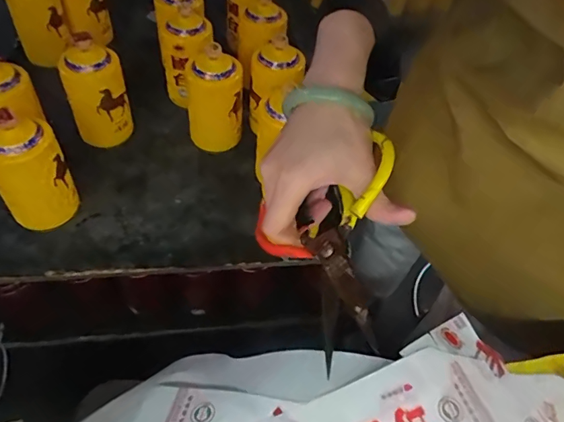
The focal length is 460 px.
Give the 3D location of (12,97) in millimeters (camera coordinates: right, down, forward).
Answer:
(-380, -161, 636)

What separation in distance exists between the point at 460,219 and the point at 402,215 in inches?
14.54

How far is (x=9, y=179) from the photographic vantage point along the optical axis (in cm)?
56.5

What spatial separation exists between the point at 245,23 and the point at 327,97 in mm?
551

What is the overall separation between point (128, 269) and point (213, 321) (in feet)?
0.63

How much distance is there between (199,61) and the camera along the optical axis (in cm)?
70.8

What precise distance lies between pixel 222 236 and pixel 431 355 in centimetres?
38.7

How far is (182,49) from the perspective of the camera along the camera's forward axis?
2.506 feet

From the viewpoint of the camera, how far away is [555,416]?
1.262ft

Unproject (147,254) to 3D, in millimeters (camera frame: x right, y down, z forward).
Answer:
(-195, 62, 664)

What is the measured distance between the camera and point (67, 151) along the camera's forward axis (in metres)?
0.76

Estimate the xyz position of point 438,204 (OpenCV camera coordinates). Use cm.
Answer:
(22.1, -0.9, 64.2)

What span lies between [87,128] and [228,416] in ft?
1.78

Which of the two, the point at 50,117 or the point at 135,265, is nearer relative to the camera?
the point at 135,265

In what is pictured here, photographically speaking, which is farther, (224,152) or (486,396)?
(224,152)

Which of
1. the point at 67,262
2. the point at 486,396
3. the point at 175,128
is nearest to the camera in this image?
the point at 486,396

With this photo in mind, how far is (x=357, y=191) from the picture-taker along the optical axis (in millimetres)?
342

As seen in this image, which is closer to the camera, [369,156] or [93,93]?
[369,156]

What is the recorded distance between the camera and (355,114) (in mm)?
351

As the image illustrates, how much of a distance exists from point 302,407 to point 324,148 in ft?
0.70

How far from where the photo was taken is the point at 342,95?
354mm

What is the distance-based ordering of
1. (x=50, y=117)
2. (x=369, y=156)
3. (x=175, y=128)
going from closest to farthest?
(x=369, y=156) → (x=50, y=117) → (x=175, y=128)

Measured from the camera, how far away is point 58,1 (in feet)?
2.76
